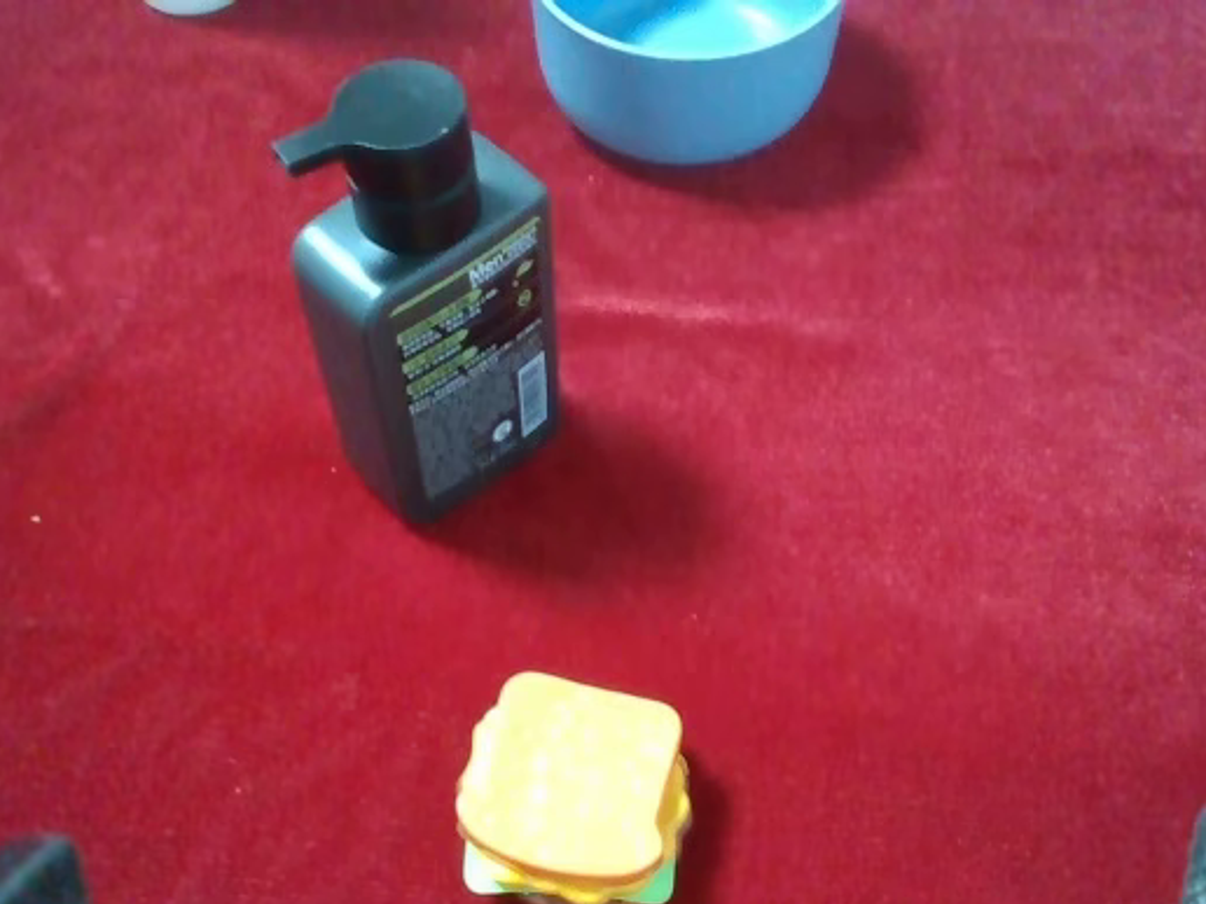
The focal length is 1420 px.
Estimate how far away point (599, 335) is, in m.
0.46
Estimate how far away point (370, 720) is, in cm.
38.2
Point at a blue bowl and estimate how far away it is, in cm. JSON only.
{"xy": [692, 71], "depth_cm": 45.4}
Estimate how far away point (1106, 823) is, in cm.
36.5
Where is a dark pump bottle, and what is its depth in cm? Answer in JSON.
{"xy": [421, 328], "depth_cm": 35.2}
